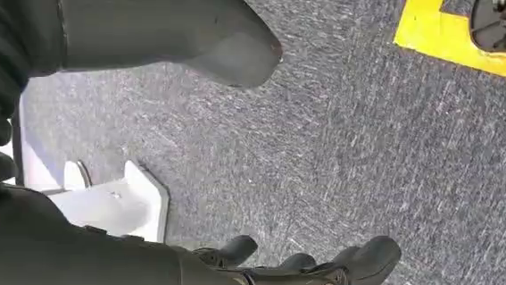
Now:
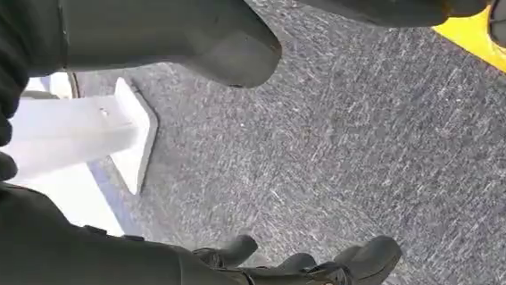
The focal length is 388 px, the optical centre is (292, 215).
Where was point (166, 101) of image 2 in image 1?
[174, 174]
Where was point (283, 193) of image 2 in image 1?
[301, 239]
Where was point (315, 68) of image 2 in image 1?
[311, 112]
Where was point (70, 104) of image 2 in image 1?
[83, 194]
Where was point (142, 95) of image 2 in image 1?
[150, 172]
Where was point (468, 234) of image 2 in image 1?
[502, 241]
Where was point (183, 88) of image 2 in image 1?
[188, 158]
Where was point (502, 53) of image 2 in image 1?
[491, 57]
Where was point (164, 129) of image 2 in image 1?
[175, 200]
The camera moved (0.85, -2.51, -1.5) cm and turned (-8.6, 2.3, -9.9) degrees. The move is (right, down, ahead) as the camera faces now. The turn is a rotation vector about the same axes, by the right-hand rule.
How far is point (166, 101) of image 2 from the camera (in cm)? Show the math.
Match in image 1: (174, 174)
Lens distortion: small
With the camera's turn undone = (174, 174) rotated by (8.6, -2.3, 9.9) degrees = (167, 91)
Disparity in y = 91 - 101 = -10 px
Pixels from centre = 91 - 215 = -124 px
Depth = (focal length · move down - pixels from centre · move ahead) / disparity = (388 · (-2.51) - (-124) · (-1.5)) / (-10) = (-973.88 - 186) / (-10) = -1159.88 / (-10) = 116.0 cm
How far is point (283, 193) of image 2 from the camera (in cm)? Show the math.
Match in image 1: (301, 239)
Lens distortion: small
With the camera's turn undone = (301, 239) rotated by (8.6, -2.3, 9.9) degrees = (286, 181)
Disparity in y = 181 - 193 = -12 px
Pixels from centre = 181 - 215 = -34 px
Depth = (focal length · move down - pixels from centre · move ahead) / disparity = (388 · (-2.51) - (-34) · (-1.5)) / (-12) = (-973.88 - 51) / (-12) = -1024.88 / (-12) = 85.4 cm
